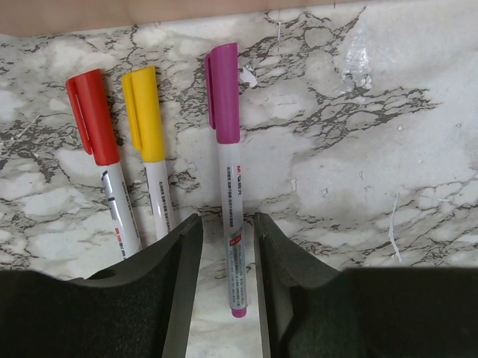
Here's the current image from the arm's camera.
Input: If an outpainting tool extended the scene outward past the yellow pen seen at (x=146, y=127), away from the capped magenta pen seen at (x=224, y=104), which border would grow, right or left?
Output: Left.
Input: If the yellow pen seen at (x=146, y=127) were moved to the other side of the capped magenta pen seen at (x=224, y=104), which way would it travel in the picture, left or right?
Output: Right.
